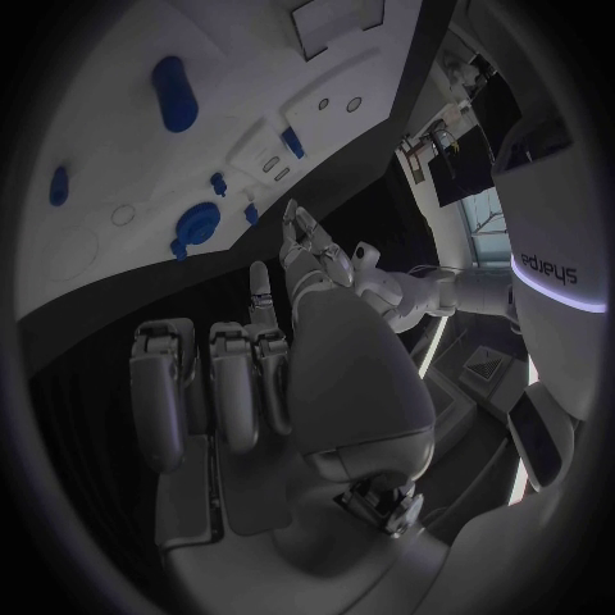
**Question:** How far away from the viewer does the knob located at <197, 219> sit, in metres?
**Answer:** Around 0.172 m.

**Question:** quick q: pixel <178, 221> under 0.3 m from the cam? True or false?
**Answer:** True.

